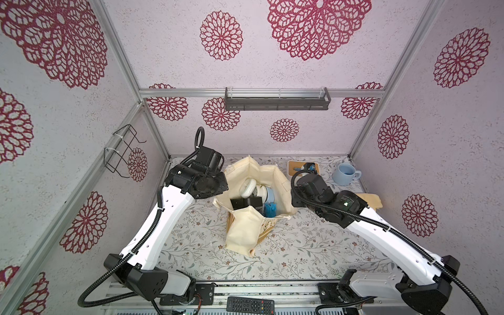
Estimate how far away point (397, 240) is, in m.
0.42
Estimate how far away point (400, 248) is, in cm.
41.4
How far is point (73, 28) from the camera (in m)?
0.61
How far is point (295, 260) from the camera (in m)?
0.84
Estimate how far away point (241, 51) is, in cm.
81.9
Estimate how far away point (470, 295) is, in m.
0.36
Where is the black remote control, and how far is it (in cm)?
(262, 306), 71.9 cm
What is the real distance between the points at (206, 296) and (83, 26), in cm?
104.2
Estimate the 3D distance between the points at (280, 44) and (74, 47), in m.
0.72
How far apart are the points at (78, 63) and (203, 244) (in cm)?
80.0
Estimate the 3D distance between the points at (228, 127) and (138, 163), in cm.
50.6
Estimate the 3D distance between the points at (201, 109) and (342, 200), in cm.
84.4
